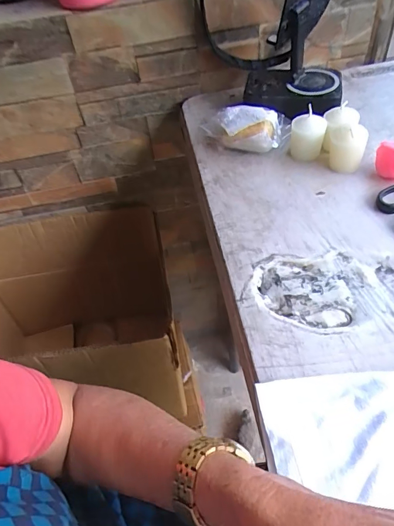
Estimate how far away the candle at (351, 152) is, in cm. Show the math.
Edge pixels: (347, 124), (347, 173)
Physical size: about 5.4 cm
Size in the image = 173 - 124 = 49 px
Focal length: about 400 px
Distance from the camera = focal length * physical size / size in the image = 400 * 5.4 / 49 = 44.1 cm
